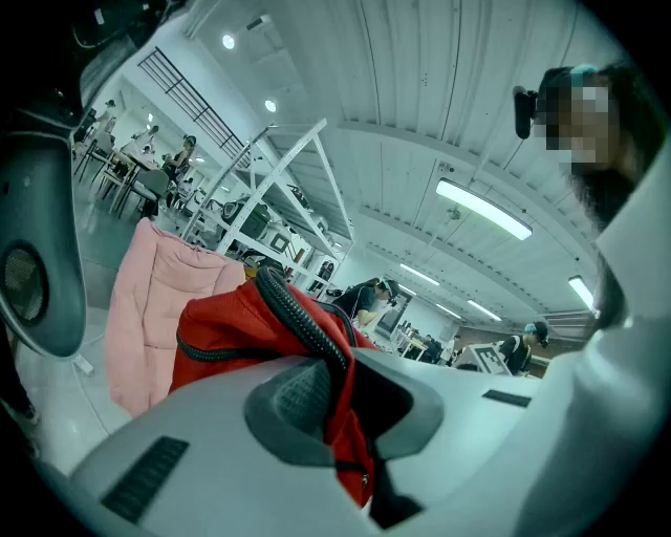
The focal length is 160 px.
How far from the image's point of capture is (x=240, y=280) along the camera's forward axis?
842 mm

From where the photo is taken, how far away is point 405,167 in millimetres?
1808

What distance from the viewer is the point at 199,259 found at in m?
0.642

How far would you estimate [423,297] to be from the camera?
4350 millimetres

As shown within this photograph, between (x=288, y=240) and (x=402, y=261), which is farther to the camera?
(x=402, y=261)

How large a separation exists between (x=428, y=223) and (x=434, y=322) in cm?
328.9

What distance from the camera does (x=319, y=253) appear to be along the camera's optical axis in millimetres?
2751

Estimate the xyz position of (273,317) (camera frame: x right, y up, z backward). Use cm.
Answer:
(-3.9, -2.9, -9.1)

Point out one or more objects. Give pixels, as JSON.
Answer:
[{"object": "pink seat", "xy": [157, 304]}]

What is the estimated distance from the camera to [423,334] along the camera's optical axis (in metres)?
4.331

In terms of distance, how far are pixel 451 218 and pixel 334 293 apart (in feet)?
7.555

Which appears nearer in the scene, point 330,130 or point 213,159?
point 330,130

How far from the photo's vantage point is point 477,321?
12.505 feet

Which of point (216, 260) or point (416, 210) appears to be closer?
point (216, 260)

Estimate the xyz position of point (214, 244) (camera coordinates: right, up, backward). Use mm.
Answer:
(-2579, 522, -2851)

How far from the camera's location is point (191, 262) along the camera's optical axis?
0.606m

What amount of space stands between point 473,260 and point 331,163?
3.248m

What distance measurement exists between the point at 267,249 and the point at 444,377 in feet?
3.891
